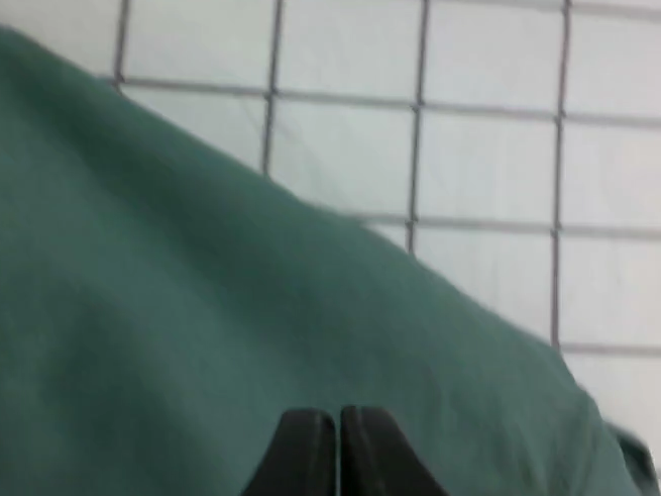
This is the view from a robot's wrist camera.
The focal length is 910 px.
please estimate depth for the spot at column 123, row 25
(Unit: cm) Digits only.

28.6

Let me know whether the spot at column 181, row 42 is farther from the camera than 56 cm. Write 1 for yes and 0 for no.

0

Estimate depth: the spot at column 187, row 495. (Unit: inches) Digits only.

9.6

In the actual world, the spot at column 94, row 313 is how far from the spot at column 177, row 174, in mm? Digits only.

47

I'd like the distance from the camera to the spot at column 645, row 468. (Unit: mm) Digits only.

290

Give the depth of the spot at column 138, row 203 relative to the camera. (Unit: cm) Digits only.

26.4

